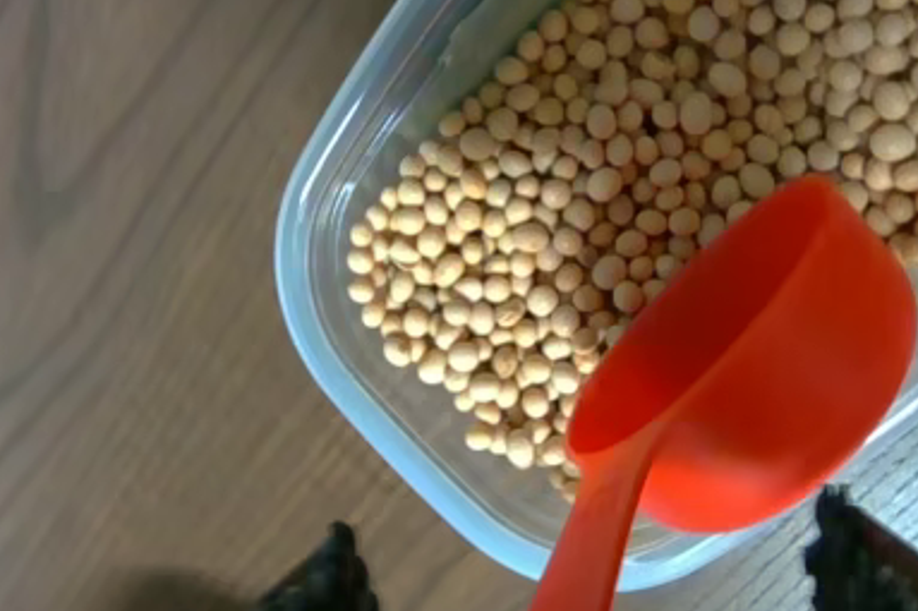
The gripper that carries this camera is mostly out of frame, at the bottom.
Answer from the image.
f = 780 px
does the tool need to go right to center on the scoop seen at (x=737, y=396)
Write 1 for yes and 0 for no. 1
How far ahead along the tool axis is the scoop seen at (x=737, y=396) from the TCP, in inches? 0.8
